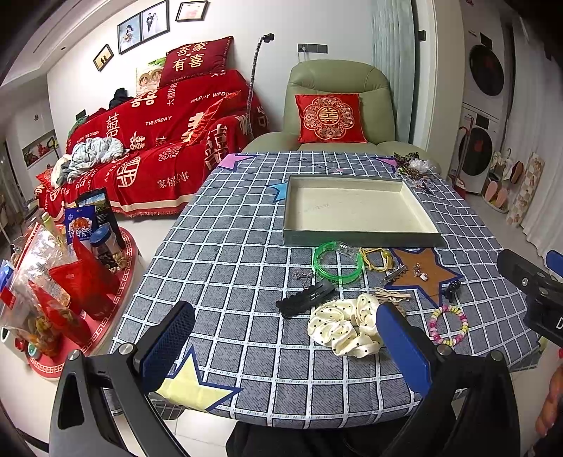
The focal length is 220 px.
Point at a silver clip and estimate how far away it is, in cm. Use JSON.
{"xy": [395, 274], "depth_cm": 29.6}
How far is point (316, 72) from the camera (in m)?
1.164
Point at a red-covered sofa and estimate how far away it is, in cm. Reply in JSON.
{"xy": [158, 140], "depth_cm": 150.6}
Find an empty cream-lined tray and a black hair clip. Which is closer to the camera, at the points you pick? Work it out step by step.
Empty cream-lined tray: pixel (355, 237), depth ≈ 33.7 cm
Black hair clip: pixel (306, 299), depth ≈ 27.9 cm
Compare the depths: 27.9 < 33.7
Answer: black hair clip
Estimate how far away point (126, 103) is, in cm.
136.7
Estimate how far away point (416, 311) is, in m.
0.250
